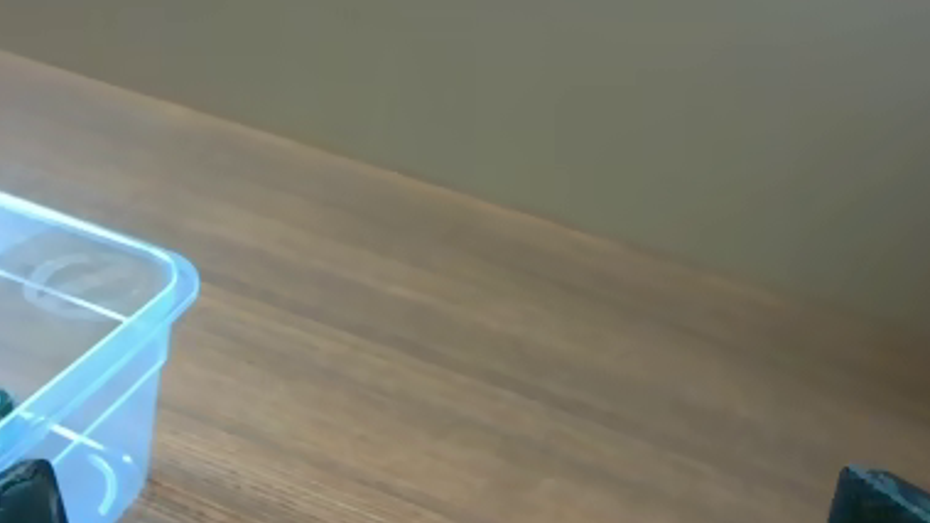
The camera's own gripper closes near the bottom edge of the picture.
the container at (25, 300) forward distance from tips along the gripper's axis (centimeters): 20.9
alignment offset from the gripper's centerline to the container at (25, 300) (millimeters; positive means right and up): (-184, -98)
